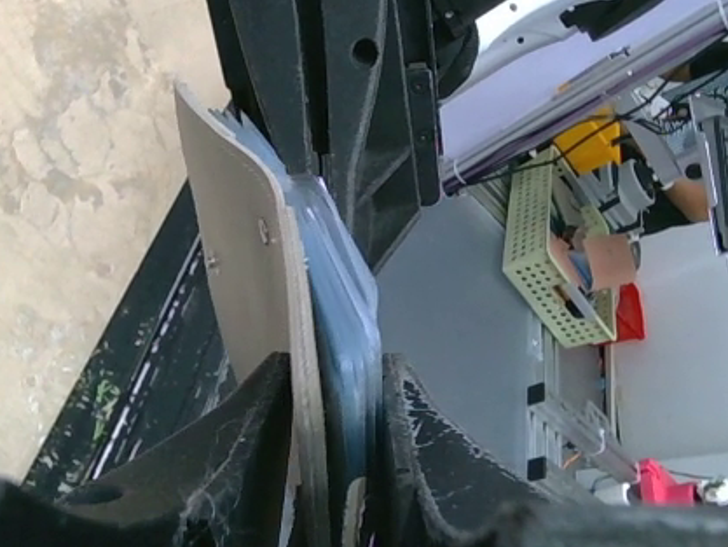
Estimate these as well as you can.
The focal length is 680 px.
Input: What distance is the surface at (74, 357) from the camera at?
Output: 19 in from the camera.
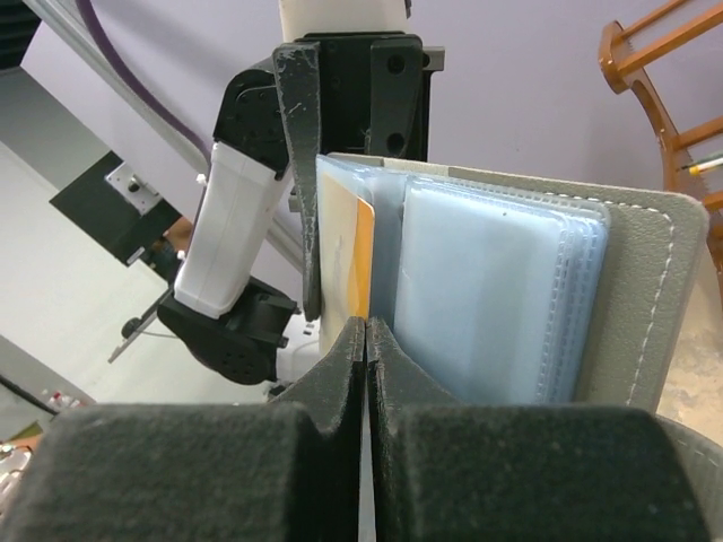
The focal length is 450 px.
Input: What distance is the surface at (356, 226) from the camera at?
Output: 6 in from the camera.
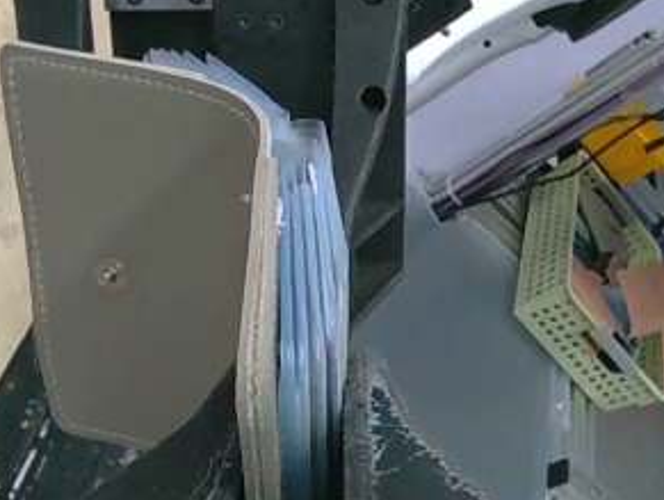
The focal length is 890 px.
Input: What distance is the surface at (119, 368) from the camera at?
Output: 9 in from the camera.
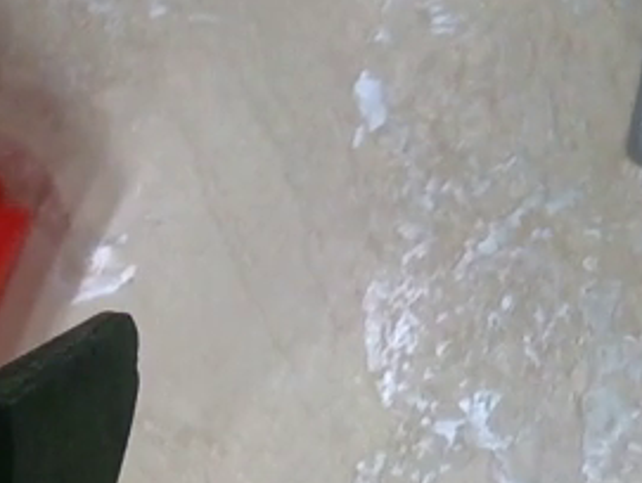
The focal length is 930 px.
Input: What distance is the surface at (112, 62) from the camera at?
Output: 11 in from the camera.
